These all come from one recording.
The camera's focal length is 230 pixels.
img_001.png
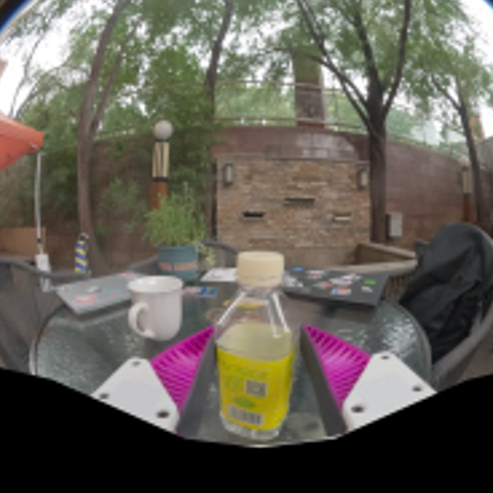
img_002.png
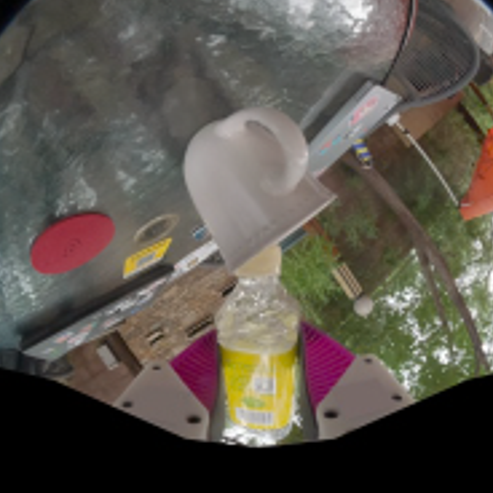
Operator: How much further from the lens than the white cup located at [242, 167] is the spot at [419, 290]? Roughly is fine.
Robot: Depth difference is 2.68 m.
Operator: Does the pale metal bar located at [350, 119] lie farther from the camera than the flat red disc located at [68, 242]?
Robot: Yes
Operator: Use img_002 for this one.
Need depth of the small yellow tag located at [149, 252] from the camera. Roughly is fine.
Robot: Depth: 0.31 m.
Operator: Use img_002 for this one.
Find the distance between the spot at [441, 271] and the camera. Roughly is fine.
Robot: Approximately 2.68 m.
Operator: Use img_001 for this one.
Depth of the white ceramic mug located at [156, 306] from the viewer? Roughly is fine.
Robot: Estimated at 0.32 m.
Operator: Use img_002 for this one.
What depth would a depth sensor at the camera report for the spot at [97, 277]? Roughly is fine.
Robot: Somewhere near 0.26 m.
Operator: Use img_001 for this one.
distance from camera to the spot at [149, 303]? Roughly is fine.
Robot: Approximately 0.32 m.
